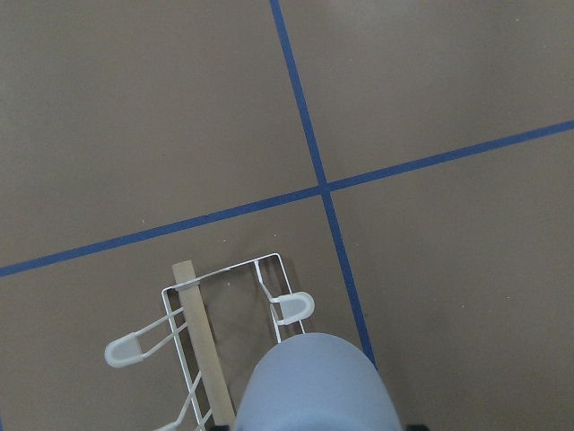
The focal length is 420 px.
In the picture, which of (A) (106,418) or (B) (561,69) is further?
(B) (561,69)

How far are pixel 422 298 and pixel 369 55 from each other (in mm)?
278

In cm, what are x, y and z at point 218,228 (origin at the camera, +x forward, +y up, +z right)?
(45.7, -1.2, -7.5)

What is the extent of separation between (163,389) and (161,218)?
0.182 metres

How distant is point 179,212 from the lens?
18.03 inches

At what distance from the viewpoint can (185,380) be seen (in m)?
0.443

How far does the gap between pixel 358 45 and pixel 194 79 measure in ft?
0.623

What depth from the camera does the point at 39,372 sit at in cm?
44.4

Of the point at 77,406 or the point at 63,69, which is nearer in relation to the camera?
the point at 77,406

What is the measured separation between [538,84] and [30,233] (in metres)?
0.591

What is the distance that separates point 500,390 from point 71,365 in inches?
18.10

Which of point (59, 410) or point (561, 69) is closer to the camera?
point (59, 410)

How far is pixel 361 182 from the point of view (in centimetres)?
46.1

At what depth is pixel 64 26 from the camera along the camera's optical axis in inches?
18.65

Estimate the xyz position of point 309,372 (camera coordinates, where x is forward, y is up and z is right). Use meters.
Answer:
(0.166, -0.062, 0.009)

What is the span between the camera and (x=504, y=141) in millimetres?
466

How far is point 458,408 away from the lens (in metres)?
0.443

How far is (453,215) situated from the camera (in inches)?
18.08

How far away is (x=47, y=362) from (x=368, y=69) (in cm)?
47.6

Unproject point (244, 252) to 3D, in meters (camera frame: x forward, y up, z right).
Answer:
(0.455, -0.039, -0.047)

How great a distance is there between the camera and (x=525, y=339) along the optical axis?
448 mm
